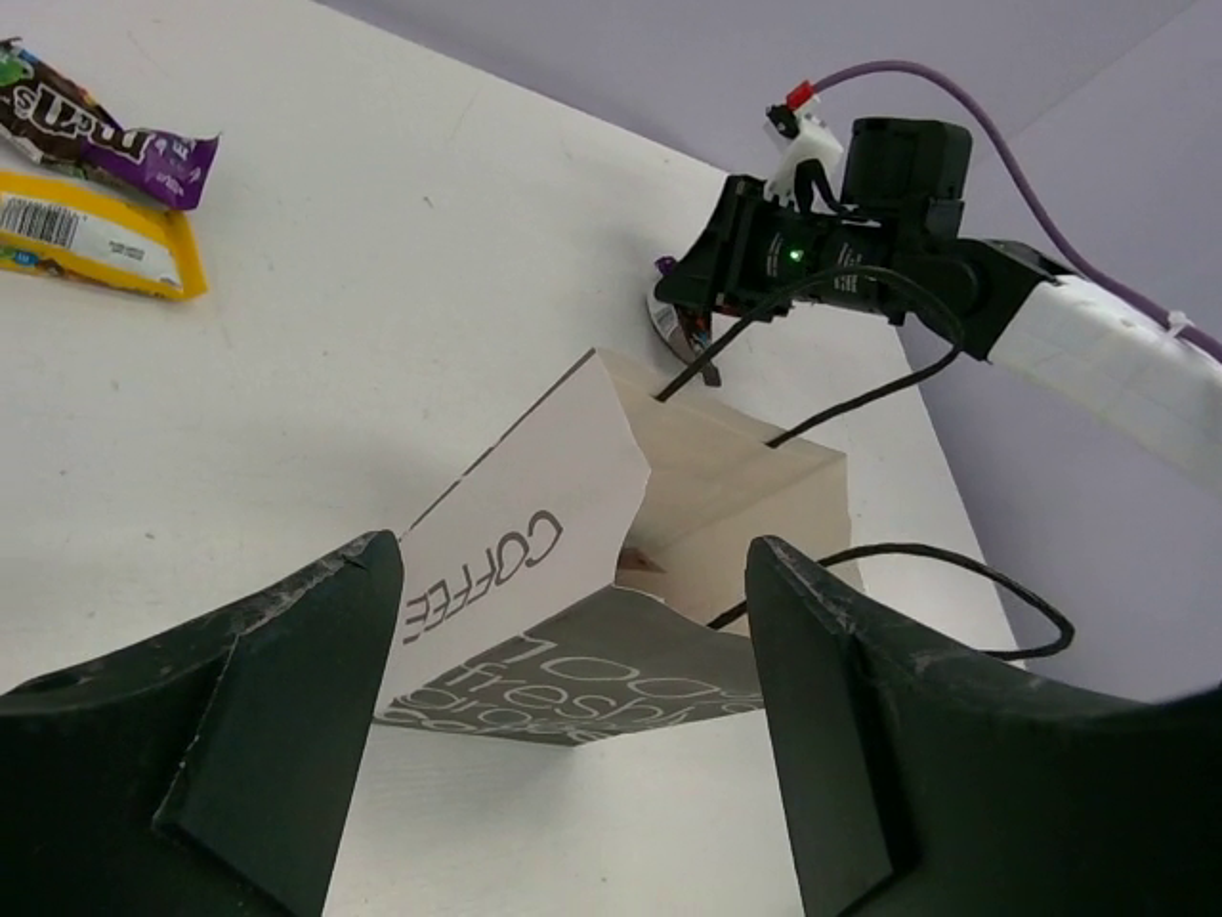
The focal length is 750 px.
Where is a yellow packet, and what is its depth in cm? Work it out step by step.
Location: (62, 230)
Endpoints: (94, 281), (109, 196)
Size in the image = √((109 − 94)² + (281 − 196)²) = 86 px
True size ≈ 4.3 cm
Depth = focal length × true size ÷ size in the image = 750 × 4.3 ÷ 86 = 37.5 cm
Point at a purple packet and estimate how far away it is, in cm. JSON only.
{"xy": [52, 119], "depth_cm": 39.3}
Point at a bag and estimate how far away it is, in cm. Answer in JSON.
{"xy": [569, 568], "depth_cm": 24.4}
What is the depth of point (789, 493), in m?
0.326
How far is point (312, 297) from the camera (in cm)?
46.2
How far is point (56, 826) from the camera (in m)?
0.060
